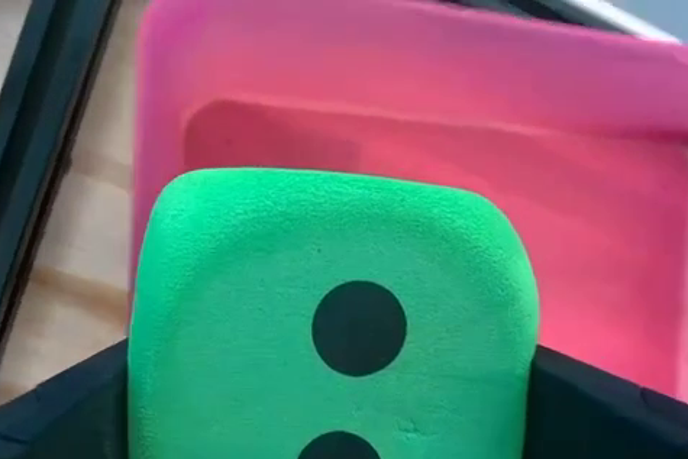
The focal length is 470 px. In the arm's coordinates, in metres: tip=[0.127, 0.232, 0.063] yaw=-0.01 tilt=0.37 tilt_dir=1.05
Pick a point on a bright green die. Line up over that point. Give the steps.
Bright green die: pixel (335, 346)
Where the gripper would land: (323, 346)
Error right in the picture ≈ -0.005 m (measured parallel to the ground, though from here the point appears right of the landing spot)
Error up in the picture ≈ 0.006 m
Picture right, in the arm's axes = (cos(yaw), sin(yaw)) = (cos(-0.01), sin(-0.01)) = (1.000, -0.010)
Picture up, in the arm's axes = (-sin(yaw), cos(yaw)) = (0.010, 1.000)
Move = error right × picture right + error up × picture up = -0.005 × (1.000, -0.010) + 0.006 × (0.010, 1.000) = (-0.005, 0.006) m
Goal = tip + move = (0.127, 0.232) + (-0.005, 0.006) = (0.122, 0.238) m
Length of the move = √((-0.005)² + 0.006²) = 0.008 m
Lined up to begin with (within 0.02 m)? 0.008 < 0.02, so yes
